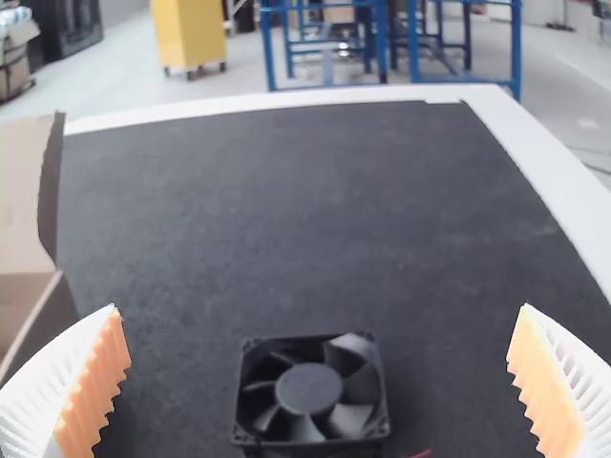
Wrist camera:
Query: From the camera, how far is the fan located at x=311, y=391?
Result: roughly 313 mm
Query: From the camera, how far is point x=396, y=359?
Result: roughly 372 mm
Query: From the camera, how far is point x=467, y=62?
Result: roughly 3619 mm
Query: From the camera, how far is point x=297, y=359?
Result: roughly 348 mm
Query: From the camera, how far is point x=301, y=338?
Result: roughly 356 mm
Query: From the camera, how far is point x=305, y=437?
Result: roughly 290 mm
